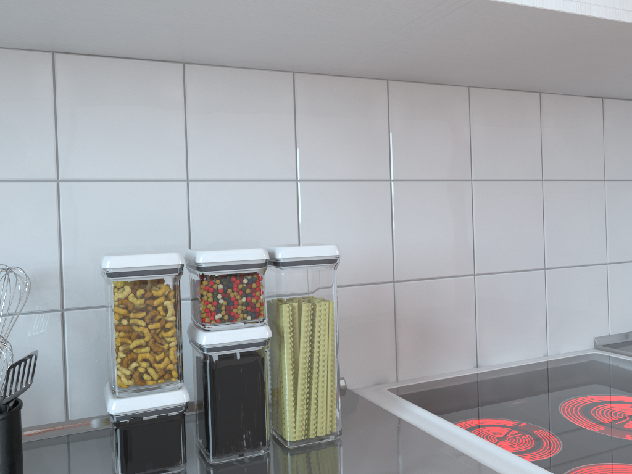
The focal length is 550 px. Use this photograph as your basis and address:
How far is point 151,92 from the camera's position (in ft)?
2.75

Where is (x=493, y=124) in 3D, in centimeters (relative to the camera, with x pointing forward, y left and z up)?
(110, -39, 21)

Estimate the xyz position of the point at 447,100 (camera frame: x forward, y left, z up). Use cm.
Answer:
(106, -29, 25)

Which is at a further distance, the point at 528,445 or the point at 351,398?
the point at 351,398

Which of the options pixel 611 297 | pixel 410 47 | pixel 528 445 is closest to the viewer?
pixel 528 445

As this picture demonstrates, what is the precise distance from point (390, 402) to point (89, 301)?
19.5 inches

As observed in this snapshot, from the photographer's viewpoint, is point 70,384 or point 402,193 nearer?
point 70,384

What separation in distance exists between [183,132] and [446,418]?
585mm

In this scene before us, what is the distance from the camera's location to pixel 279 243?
92 centimetres

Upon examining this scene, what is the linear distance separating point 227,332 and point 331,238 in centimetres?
34

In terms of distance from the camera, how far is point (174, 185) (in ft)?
2.79

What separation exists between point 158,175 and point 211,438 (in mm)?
397

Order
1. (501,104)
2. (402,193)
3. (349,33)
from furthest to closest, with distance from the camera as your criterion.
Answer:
(501,104)
(402,193)
(349,33)

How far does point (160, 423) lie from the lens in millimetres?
637

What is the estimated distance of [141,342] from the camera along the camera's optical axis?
0.63 m

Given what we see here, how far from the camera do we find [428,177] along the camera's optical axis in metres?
1.04

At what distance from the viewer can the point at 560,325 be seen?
117 cm

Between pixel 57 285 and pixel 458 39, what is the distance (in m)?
0.68

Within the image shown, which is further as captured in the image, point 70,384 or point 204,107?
point 204,107

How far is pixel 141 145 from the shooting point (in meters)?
0.83

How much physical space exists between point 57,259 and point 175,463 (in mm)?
339

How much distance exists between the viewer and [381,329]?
100cm

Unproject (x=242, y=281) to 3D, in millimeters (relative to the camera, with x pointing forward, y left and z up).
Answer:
(676, 70, -63)
